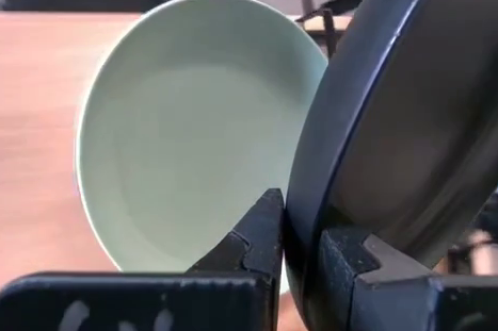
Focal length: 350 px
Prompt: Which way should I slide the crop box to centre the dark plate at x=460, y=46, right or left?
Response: right

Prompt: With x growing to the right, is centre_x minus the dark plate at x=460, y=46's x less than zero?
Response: yes

